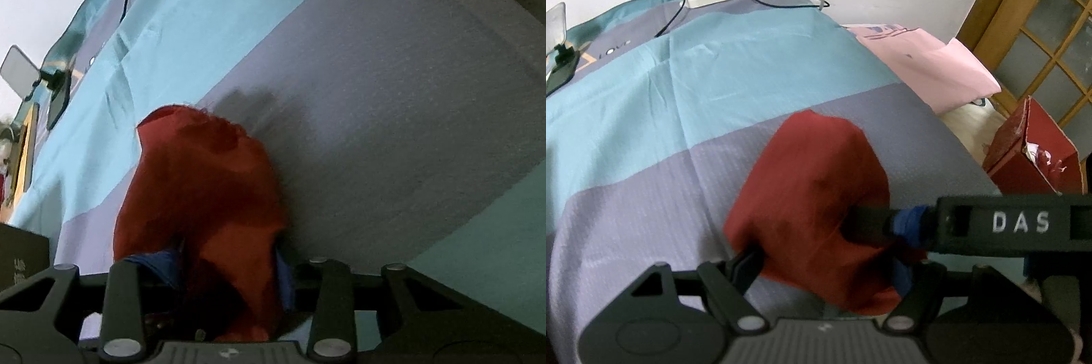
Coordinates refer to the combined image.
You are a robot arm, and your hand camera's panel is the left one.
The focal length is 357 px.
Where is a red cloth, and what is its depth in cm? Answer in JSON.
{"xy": [202, 199], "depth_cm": 13.0}
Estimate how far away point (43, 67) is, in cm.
61.6
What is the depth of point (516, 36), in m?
0.108
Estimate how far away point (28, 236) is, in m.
0.368
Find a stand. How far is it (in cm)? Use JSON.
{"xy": [24, 72], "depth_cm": 50.2}
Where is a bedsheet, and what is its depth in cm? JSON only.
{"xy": [397, 112], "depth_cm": 14.3}
